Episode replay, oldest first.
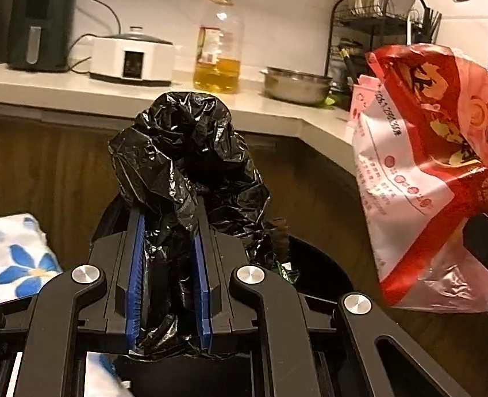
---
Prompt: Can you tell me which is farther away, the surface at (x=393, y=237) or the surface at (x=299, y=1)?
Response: the surface at (x=299, y=1)

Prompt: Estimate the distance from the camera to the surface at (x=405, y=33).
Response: ~104.9 centimeters

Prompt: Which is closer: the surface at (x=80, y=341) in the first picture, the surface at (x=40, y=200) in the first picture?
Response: the surface at (x=80, y=341) in the first picture

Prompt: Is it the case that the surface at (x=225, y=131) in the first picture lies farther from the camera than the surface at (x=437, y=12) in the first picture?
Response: no

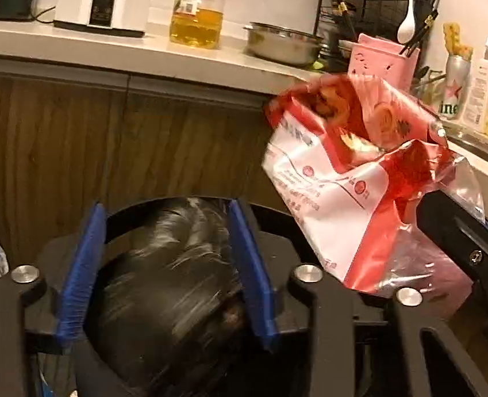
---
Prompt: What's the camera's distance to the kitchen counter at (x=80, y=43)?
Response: ~55.0 centimeters

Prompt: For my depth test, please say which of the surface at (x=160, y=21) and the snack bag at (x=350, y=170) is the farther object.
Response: the surface at (x=160, y=21)

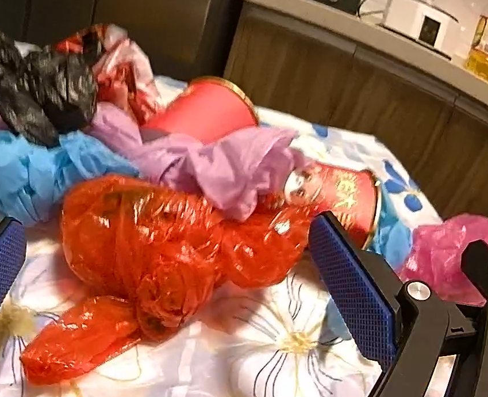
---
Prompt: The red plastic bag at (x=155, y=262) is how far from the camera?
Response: ~12.7 centimeters

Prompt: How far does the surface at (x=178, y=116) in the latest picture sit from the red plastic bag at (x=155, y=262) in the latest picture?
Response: ~11.1 centimeters

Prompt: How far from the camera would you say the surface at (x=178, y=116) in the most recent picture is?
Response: ~20.8 centimeters

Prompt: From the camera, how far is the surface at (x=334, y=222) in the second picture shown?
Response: ~14.6 centimeters

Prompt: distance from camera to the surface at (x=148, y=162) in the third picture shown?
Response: ~16.9 centimeters

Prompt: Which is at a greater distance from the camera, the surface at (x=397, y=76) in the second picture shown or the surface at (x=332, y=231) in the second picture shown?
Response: the surface at (x=397, y=76) in the second picture shown

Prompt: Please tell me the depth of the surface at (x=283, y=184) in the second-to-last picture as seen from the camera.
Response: ~15.6 centimeters

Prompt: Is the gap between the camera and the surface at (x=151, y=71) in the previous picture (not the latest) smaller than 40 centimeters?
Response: no

